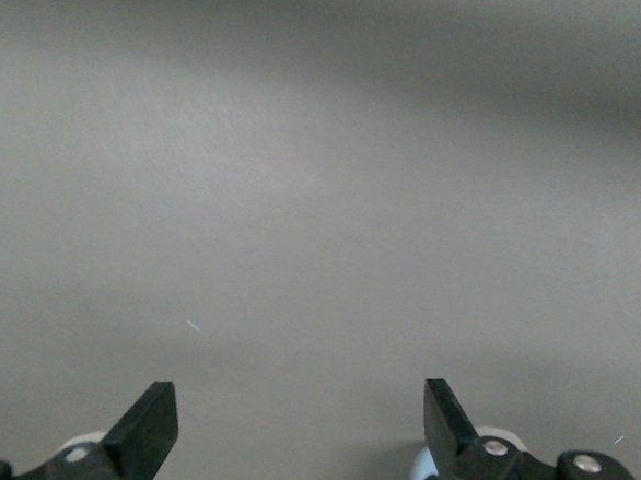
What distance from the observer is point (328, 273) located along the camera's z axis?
439 mm

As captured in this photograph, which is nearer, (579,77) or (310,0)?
(579,77)

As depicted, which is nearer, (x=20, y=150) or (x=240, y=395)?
(x=240, y=395)

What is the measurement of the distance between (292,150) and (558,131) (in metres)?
0.264

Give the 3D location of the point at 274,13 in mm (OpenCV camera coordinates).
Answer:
(-48, -236, 445)

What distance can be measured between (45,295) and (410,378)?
0.414 meters

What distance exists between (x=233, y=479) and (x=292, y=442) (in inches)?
3.12

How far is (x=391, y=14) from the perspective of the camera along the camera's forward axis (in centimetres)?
43.0

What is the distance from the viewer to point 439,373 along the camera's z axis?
0.425 m

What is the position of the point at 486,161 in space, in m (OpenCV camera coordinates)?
(0.165, -0.078, 0.419)

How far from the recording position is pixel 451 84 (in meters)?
0.422

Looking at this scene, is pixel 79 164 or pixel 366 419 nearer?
pixel 366 419

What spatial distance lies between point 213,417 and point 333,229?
9.48 inches

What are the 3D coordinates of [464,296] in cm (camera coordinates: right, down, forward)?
(14.5, 5.7, 42.2)

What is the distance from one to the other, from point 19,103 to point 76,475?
1.702ft

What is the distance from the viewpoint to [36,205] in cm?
48.0

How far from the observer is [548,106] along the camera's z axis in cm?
41.1

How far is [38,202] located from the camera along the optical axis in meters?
0.480

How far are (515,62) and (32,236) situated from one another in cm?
54.9

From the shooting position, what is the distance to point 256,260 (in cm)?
44.9

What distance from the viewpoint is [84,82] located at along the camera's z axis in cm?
47.2
